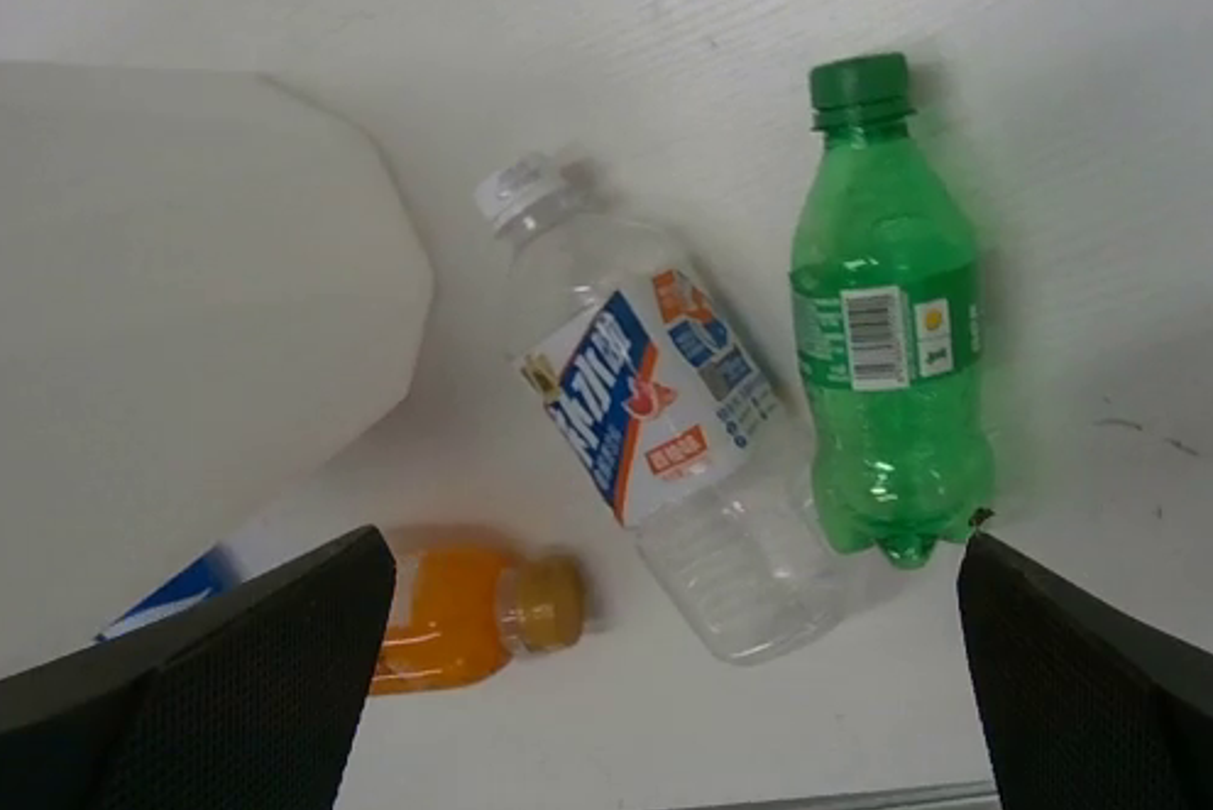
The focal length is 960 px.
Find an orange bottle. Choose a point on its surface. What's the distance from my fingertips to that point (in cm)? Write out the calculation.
Where the fingertips would meet: at (671, 542), depth ≈ 14.9 cm
Orange bottle: at (475, 605), depth ≈ 40.1 cm
Forward = object depth - fingertip depth = 40.1 - 14.9 = 25.2 cm
Right of the fingertips ≈ -9.3 cm
Down from the fingertips ≈ 5.5 cm
Total distance = sqrt(forward^2 + right^2 + down^2) = sqrt(25.2^2 + (-9.3)^2 + 5.5^2) = 27.4 cm
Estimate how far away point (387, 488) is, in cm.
45.6
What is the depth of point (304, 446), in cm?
36.4
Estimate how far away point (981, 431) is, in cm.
31.5
